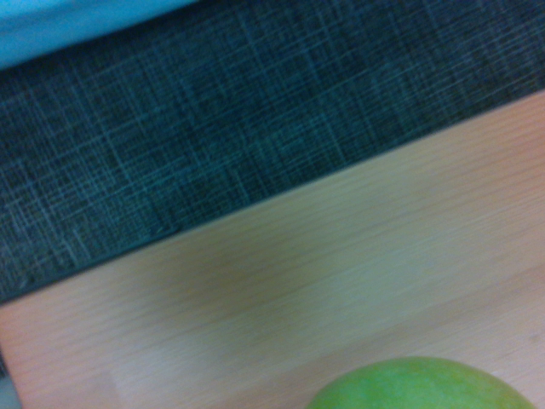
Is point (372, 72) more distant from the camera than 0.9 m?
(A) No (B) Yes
A
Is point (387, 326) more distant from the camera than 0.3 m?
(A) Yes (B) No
B
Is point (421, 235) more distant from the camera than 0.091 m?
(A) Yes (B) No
A
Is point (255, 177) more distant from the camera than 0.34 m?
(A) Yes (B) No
A
